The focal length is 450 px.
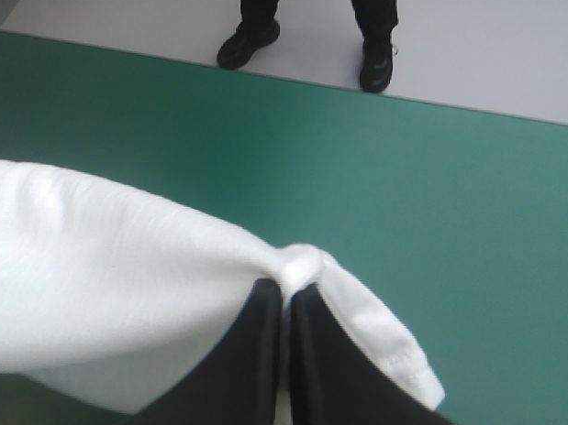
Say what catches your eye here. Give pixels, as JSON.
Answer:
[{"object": "shirt", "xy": [107, 278]}]

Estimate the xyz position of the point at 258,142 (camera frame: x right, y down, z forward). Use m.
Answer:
(-0.032, -0.086, 0.553)

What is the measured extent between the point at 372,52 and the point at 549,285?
981 millimetres

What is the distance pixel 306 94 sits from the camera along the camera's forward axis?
1.909 ft

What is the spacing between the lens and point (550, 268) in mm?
476

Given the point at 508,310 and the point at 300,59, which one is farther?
the point at 300,59

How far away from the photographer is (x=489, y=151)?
0.54 m

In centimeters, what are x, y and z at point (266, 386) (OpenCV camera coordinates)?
(-0.3, 2.7, 7.3)

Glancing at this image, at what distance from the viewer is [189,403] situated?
6.7 centimetres

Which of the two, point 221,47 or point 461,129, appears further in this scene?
point 221,47

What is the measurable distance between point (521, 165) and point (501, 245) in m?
0.11

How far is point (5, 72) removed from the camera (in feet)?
2.03

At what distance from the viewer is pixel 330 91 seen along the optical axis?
1.916ft

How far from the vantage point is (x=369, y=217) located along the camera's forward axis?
20.06 inches

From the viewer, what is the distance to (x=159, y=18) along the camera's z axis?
153.6 cm

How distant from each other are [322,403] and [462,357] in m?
0.42

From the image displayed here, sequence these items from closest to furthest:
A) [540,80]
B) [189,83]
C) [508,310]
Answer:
1. [508,310]
2. [189,83]
3. [540,80]

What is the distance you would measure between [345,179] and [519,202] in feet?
0.63
